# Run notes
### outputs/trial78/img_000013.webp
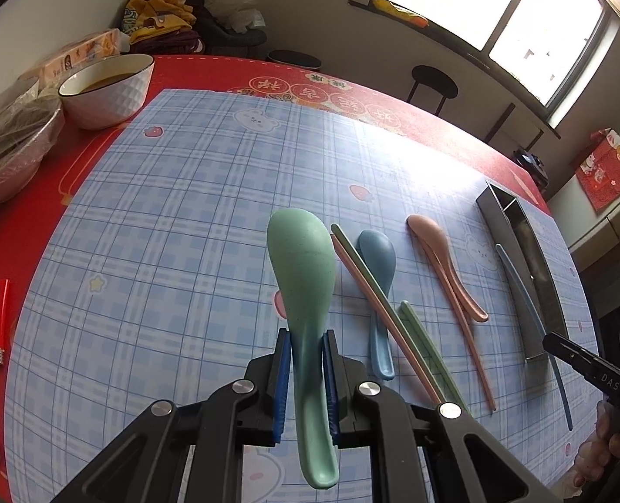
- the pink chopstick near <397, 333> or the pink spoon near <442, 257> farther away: the pink spoon
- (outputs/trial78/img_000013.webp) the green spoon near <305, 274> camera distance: 12cm
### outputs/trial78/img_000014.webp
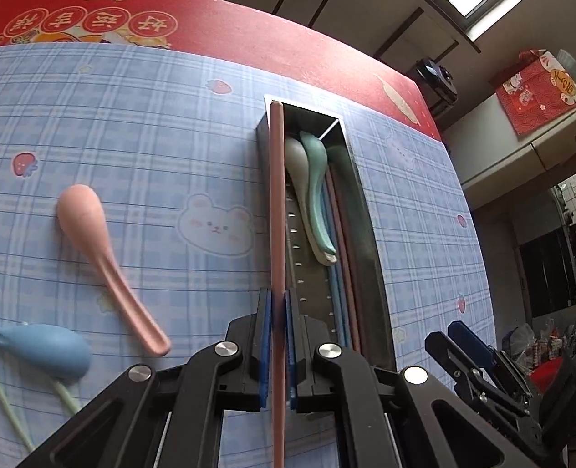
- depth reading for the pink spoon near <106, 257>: 16cm
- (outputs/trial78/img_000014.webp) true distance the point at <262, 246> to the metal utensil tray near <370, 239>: 10cm
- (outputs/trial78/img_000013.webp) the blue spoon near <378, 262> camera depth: 23cm
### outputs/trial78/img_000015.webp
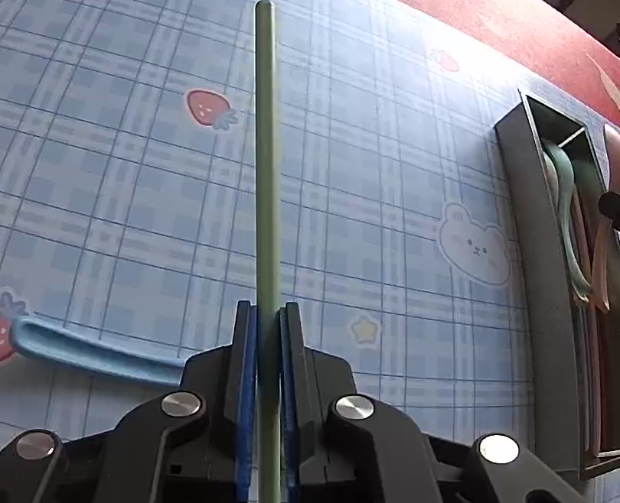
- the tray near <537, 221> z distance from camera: 30cm
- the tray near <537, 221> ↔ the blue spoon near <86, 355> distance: 29cm
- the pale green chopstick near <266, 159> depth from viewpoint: 13cm
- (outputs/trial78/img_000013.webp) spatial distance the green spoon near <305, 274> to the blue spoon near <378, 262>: 12cm
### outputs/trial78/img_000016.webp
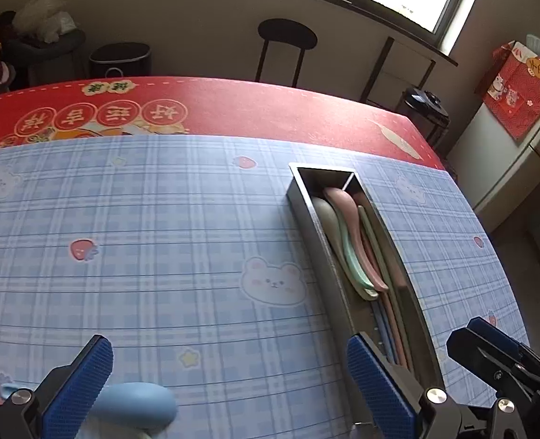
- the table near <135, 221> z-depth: 27cm
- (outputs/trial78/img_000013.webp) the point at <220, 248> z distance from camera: 21cm
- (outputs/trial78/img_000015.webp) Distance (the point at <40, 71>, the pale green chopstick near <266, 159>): 17cm
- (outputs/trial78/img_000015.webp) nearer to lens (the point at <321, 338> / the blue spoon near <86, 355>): the blue spoon near <86, 355>
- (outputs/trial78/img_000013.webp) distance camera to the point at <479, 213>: 37cm
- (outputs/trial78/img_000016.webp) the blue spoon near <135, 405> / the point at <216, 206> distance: 22cm
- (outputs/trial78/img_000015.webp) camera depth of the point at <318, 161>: 27cm
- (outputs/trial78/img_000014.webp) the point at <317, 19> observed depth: 101cm
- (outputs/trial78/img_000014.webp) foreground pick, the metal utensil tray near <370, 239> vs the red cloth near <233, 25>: the metal utensil tray
